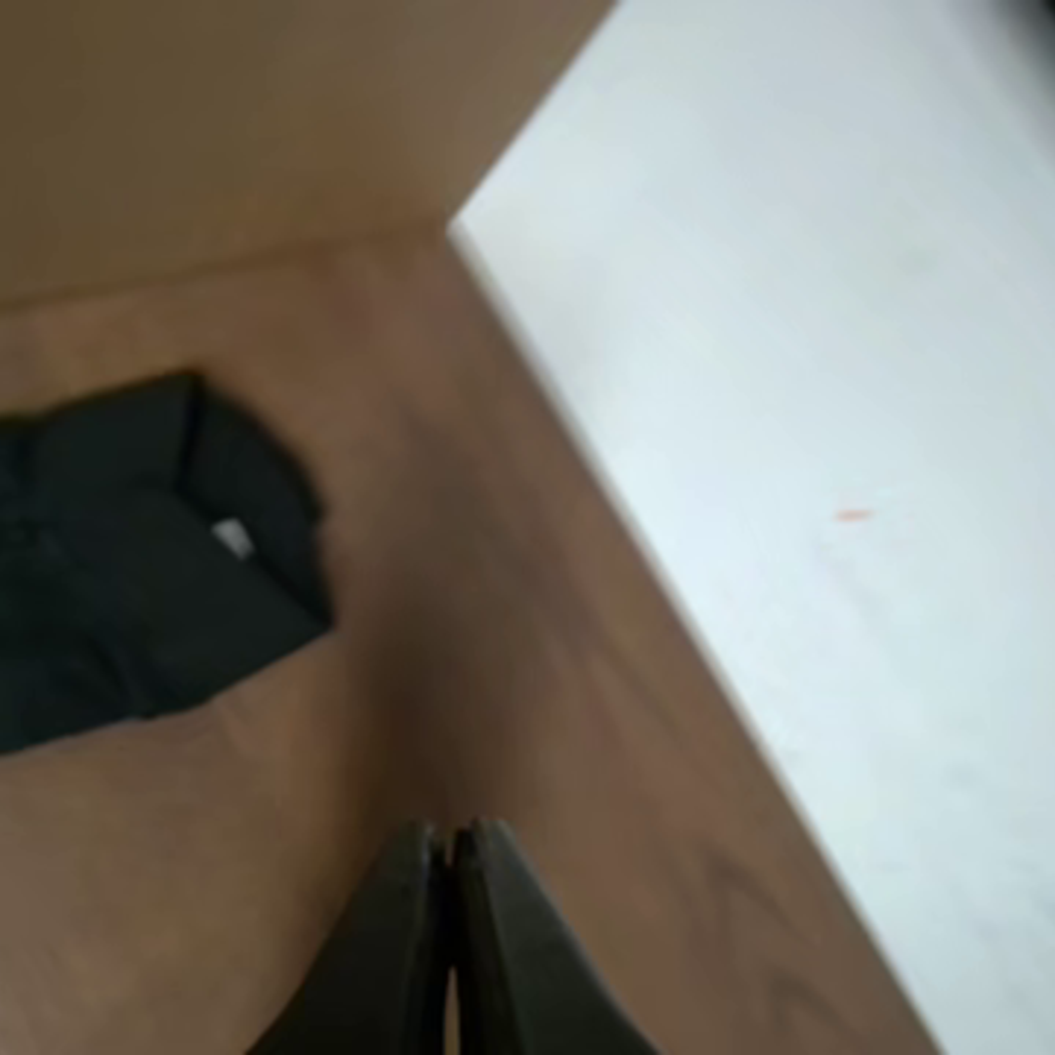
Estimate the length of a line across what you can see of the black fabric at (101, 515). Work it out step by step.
Real span: about 16.5 cm
Endpoints: (75, 404), (149, 715)
Span in pixels = sqrt((149 - 75)^2 + (715 - 404)^2) = 320 px
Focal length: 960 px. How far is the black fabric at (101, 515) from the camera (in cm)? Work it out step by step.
Depth = focal length * real span / span in pixels = 960 * 16.5 / 320 = 49.5 cm
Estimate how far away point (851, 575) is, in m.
0.62
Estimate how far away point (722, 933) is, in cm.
63.8
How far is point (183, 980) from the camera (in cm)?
47.1
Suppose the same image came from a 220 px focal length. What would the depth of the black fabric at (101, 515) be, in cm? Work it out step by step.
Depth = focal length * real span / span in pixels = 220 * 16.5 / 320 = 11.3 cm
